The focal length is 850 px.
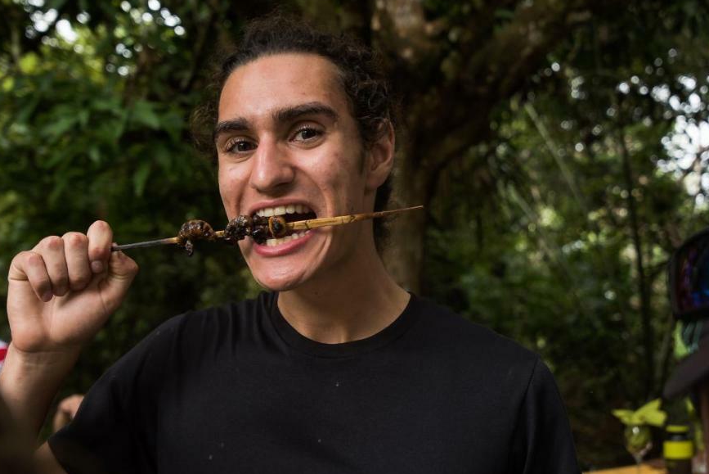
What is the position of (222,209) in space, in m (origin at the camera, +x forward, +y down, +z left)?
(5.04, -0.16, 0.77)

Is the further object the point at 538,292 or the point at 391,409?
the point at 538,292

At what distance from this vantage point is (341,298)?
1671 millimetres

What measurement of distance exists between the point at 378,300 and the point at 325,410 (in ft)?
0.85

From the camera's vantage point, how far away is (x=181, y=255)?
7858 mm

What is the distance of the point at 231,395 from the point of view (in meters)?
1.64

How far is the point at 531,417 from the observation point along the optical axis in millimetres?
1521

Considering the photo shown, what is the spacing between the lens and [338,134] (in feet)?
5.63

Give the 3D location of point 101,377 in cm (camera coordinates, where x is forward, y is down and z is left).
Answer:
(180, 29, 52)

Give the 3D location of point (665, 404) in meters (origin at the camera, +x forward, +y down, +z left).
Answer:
(6.50, 1.30, -2.41)

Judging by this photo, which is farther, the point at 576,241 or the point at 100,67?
the point at 576,241

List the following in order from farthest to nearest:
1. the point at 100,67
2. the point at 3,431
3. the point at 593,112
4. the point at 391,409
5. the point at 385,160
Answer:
the point at 593,112 > the point at 100,67 > the point at 385,160 > the point at 391,409 > the point at 3,431

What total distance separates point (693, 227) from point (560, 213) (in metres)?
1.57

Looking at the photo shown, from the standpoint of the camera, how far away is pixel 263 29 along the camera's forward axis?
73.1 inches

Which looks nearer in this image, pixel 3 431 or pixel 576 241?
pixel 3 431

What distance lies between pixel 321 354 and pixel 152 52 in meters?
2.76

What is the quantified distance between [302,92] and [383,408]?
2.09 ft

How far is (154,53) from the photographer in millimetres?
4026

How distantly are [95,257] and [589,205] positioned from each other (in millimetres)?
6957

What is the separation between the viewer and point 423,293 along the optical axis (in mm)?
4950

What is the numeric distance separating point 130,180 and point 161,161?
4.05 ft

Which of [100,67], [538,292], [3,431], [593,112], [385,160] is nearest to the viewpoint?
[3,431]

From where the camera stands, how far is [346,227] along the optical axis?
1674 millimetres
